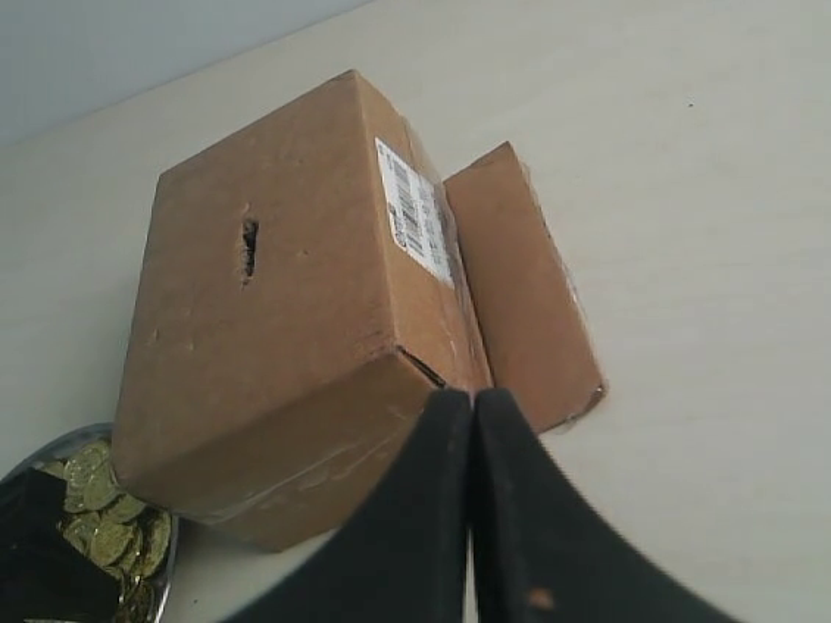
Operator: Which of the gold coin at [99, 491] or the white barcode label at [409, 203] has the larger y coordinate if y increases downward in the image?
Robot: The gold coin
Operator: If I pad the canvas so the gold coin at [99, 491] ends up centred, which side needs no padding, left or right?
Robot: Right
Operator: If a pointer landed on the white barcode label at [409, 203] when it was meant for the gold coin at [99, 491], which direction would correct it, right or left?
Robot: Left
